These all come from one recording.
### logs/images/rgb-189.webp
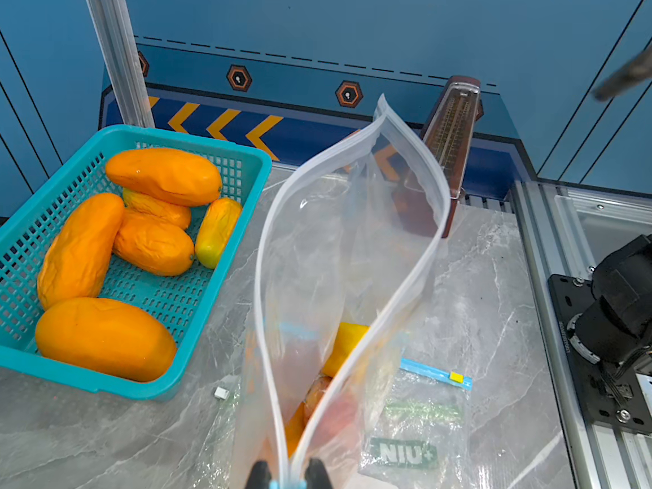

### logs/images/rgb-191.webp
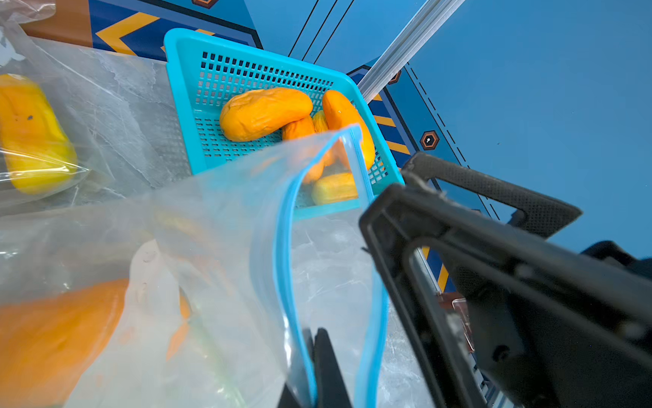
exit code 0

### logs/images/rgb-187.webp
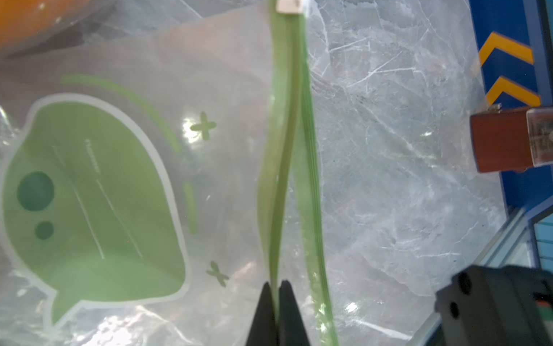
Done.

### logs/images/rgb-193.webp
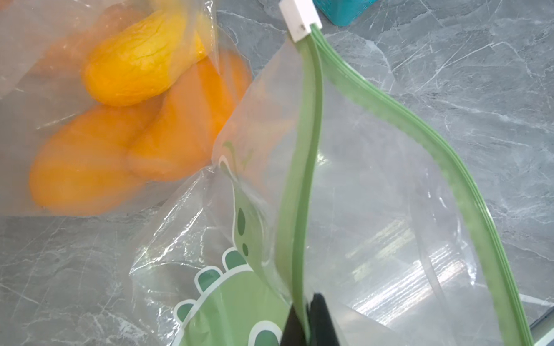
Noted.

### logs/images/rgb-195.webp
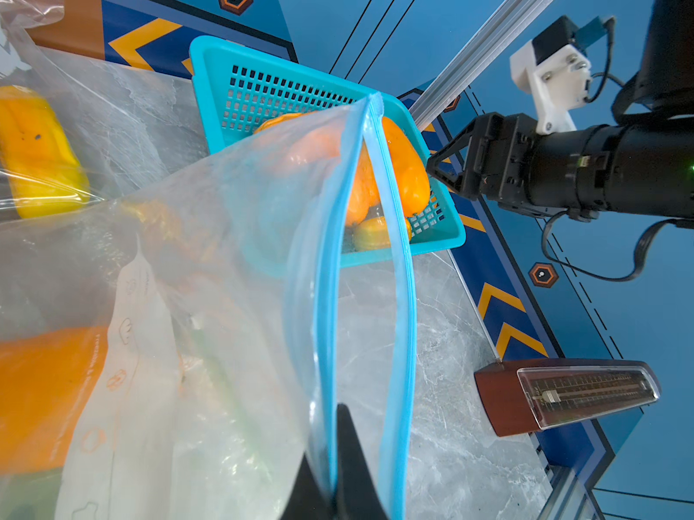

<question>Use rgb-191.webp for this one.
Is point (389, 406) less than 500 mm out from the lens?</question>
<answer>Yes.</answer>
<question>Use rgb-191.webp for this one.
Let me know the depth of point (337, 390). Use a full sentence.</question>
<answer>The distance from the camera to point (337, 390) is 67 mm.</answer>
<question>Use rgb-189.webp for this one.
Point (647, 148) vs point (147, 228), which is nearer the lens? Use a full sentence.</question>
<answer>Comparing point (647, 148) and point (147, 228), the smaller distance from the camera belongs to point (147, 228).</answer>
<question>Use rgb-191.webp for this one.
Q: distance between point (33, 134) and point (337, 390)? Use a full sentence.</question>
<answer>Measured point to point, point (33, 134) and point (337, 390) are 355 mm apart.</answer>
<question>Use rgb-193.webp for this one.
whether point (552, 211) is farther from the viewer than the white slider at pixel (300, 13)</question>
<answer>Yes.</answer>
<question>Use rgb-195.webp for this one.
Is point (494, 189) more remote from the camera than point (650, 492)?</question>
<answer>No.</answer>
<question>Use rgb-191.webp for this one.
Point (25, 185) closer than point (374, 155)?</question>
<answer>Yes.</answer>
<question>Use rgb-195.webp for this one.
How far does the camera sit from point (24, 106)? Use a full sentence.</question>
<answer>The distance from the camera to point (24, 106) is 238 mm.</answer>
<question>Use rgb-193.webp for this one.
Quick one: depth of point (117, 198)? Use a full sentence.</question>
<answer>From the lens, point (117, 198) is about 264 mm away.</answer>
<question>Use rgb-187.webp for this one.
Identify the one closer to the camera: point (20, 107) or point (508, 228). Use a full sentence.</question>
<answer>Looking at point (20, 107) and point (508, 228), what sits nearer the lens is point (20, 107).</answer>
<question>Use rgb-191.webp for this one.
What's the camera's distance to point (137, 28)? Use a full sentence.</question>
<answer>The distance from the camera to point (137, 28) is 366 mm.</answer>
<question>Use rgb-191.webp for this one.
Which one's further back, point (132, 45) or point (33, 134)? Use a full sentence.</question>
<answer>For point (132, 45) versus point (33, 134), the deeper object is point (132, 45).</answer>
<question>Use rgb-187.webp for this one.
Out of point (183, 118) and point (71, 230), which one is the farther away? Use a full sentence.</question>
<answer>Between point (183, 118) and point (71, 230), the greater distance from the camera belongs to point (183, 118).</answer>
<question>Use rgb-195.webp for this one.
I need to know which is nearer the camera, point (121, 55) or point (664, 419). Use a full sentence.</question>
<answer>In the depth comparison of point (121, 55) and point (664, 419), the closer one is point (121, 55).</answer>
